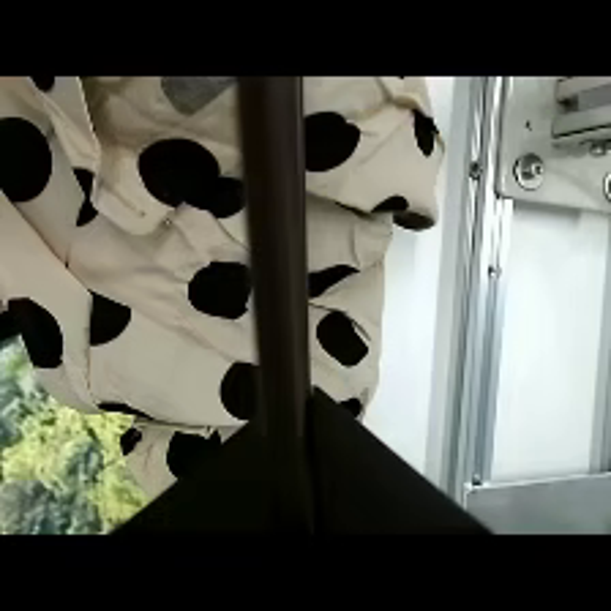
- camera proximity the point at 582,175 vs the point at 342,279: point at 342,279
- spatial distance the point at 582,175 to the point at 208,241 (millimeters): 240
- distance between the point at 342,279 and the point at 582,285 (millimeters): 184
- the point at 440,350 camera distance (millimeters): 355
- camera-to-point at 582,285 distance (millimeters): 395
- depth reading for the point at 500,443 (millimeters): 375
